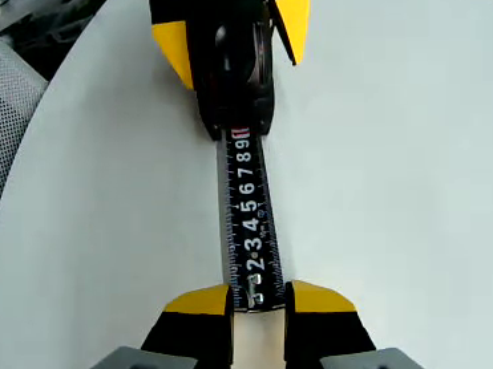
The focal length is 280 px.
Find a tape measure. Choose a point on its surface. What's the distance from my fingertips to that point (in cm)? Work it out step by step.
Where the fingertips would meet: at (268, 274), depth ≈ 12.5 cm
Tape measure: at (255, 279), depth ≈ 11.0 cm
Ahead = object depth − fingertip depth = 11.0 − 12.5 = -1.5 cm
Right of the fingertips ≈ -0.6 cm
Down from the fingertips ≈ -0.5 cm
Total distance = √(ahead² + right² + down²) = √((-1.5)² + (-0.6)² + (-0.5)²) = 1.7 cm
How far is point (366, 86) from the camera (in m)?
0.20
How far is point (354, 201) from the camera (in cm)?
15.1
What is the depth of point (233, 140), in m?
0.16
